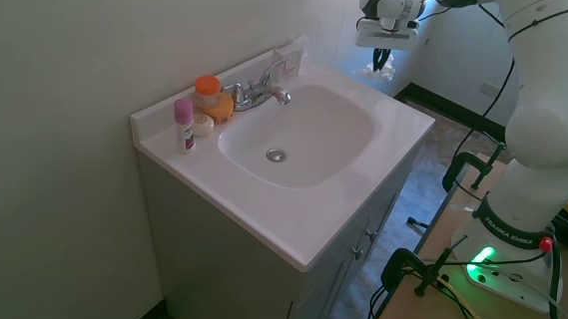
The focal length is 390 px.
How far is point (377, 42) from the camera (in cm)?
124.9
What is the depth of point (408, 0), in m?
1.053
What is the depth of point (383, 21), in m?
1.189
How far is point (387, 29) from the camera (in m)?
1.212
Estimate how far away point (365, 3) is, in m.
1.063
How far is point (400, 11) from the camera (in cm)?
106.9
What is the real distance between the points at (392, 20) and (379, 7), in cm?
14.5
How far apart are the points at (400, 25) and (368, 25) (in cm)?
9.5
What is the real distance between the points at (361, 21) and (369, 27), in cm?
3.1
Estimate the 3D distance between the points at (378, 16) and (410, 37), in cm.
21.2
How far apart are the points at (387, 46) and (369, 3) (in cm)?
24.0
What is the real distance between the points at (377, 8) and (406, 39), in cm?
23.9
